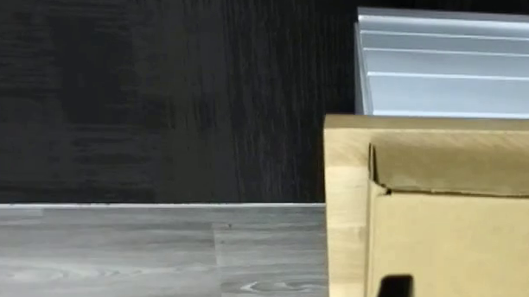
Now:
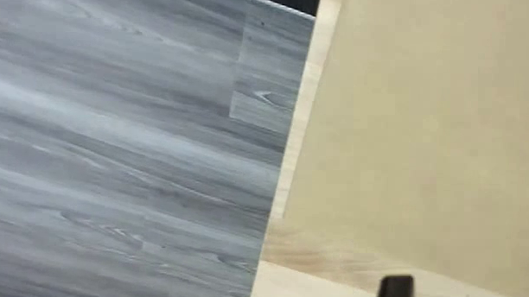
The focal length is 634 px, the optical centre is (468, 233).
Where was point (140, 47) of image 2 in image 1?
[122, 284]
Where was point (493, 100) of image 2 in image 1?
out of view
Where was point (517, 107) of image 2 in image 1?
out of view
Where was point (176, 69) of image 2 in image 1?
[161, 292]
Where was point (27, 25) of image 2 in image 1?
out of view
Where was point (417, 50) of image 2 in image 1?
out of view
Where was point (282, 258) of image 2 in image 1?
out of view
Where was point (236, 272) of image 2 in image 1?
out of view
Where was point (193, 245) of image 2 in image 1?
out of view
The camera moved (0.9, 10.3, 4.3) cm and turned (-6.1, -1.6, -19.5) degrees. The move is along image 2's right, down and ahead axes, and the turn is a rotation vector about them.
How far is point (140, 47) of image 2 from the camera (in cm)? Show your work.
Match in image 1: (122, 284)
Lens distortion: small
Without the rotation = (122, 284) rotated by (6.1, 1.6, 19.5) degrees = (156, 103)
Parallax in y = 103 − 47 = 56 px
Pixels from centre = 103 − 233 = -130 px
Depth = (focal length × move down − pixels from centre × move ahead) ÷ parallax = (634 × 10.3 − (-130) × 4.3) ÷ 56 = (6530.2 − (-559)) ÷ 56 = 7089.2 ÷ 56 = 126.6 cm
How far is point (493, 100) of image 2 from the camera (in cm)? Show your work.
Match in image 1: out of view, so can't triangulate
Depth ≈ 33.4 cm
